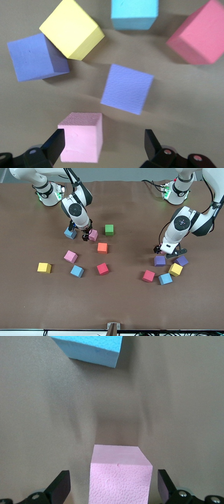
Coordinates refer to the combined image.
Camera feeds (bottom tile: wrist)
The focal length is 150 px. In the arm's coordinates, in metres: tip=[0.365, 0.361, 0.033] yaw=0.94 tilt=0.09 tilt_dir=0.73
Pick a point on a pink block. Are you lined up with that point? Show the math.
Pink block: pixel (119, 479)
Going straight down, the gripper lands at: (113, 472)
Error right in the image ≈ 0.004 m
Error up in the image ≈ 0.004 m
Image right, in the arm's axes = (cos(yaw), sin(yaw)) = (cos(0.94), sin(0.94)) = (0.590, 0.808)
Image up, in the arm's axes = (-sin(yaw), cos(yaw)) = (-0.808, 0.590)
Move = error right × image right + error up × image up = 0.004 × (0.590, 0.808) + 0.004 × (-0.808, 0.590) = (-0.001, 0.006) m
Goal = tip + move = (0.365, 0.361) + (-0.001, 0.006) = (0.364, 0.367) m
Length of the move = √((-0.001)² + 0.006²) = 0.006 m
Lined up (within 0.02 m)? 0.006 < 0.02, so yes
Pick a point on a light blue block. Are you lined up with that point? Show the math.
Light blue block: pixel (87, 343)
Going straight down, the gripper lands at: (113, 472)
Error right in the image ≈ -0.020 m
Error up in the image ≈ 0.128 m
Image right, in the arm's axes = (cos(yaw), sin(yaw)) = (cos(0.94), sin(0.94)) = (0.590, 0.808)
Image up, in the arm's axes = (-sin(yaw), cos(yaw)) = (-0.808, 0.590)
Move = error right × image right + error up × image up = -0.020 × (0.590, 0.808) + 0.128 × (-0.808, 0.590) = (-0.115, 0.059) m
Goal = tip + move = (0.365, 0.361) + (-0.115, 0.059) = (0.250, 0.420) m
Length of the move = √((-0.115)² + 0.059²) = 0.129 m
Lined up (within 0.02 m)? 0.129 ≥ 0.02, so no
